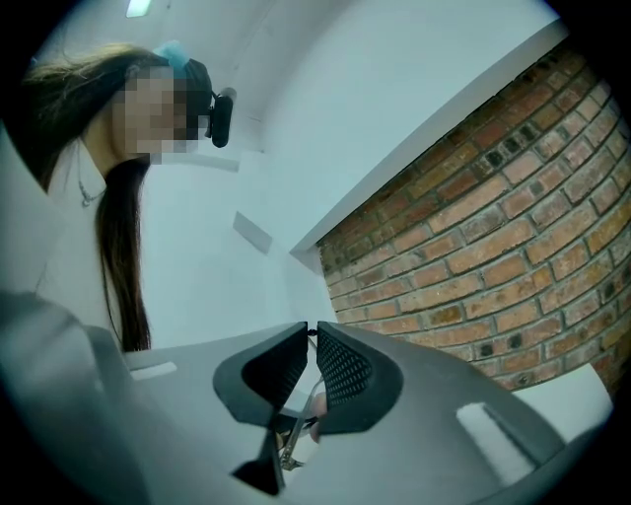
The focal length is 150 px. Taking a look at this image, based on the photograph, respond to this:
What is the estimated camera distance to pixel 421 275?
366mm

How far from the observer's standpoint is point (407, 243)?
0.41 metres

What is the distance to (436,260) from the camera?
0.34 meters

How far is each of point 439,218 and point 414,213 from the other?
74 millimetres

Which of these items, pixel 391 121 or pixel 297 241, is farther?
pixel 297 241

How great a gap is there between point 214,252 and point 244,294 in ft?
0.74

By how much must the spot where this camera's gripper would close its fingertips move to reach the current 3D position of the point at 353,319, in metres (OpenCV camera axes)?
(0.157, 0.217, 0.450)

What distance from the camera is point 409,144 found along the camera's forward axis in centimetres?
28.2

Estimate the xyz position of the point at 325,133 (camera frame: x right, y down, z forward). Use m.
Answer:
(0.036, -0.441, 0.468)

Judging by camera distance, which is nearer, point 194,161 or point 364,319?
point 364,319

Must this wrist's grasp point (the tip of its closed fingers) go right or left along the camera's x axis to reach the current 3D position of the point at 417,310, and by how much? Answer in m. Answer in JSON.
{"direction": "right", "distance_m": 0.300}

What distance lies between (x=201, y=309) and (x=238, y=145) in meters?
1.10

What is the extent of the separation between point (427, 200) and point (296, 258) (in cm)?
56.8

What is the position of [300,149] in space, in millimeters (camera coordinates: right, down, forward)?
(-73, -474, 606)

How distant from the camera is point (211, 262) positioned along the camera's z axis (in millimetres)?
543

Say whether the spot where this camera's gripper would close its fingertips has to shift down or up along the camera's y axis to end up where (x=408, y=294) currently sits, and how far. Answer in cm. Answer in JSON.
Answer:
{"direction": "down", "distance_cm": 7.4}

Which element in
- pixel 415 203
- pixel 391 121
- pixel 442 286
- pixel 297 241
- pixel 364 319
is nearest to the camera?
pixel 391 121

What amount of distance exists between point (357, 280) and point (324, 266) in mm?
203

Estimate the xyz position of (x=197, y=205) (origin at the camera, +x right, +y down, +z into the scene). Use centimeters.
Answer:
(-58.8, -22.9, 60.6)

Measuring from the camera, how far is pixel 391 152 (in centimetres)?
29.6

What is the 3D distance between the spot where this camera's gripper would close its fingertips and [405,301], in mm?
412

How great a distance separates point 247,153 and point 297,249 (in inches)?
32.60

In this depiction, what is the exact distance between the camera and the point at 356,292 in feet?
1.82

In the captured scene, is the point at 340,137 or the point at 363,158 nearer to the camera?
the point at 363,158

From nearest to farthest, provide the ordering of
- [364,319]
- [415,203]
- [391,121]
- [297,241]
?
[391,121] < [415,203] < [364,319] < [297,241]

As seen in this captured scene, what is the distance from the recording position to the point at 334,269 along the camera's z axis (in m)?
0.66

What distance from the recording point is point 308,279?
26.75 inches
